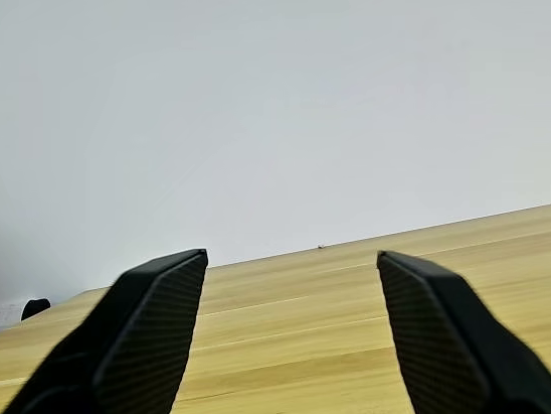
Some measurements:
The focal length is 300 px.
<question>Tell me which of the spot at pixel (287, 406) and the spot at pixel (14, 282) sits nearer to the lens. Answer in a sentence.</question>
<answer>The closer one is the spot at pixel (287, 406).</answer>
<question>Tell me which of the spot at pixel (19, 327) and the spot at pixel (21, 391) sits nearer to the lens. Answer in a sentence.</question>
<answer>The closer one is the spot at pixel (21, 391).</answer>
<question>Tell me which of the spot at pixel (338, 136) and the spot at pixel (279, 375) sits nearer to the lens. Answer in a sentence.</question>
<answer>The closer one is the spot at pixel (279, 375).</answer>
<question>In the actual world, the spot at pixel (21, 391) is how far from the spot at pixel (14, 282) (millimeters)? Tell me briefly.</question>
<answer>Around 1038 millimeters, point to point.</answer>
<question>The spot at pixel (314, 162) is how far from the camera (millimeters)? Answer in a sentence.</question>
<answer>The camera is 742 millimeters from the spot at pixel (314, 162).</answer>
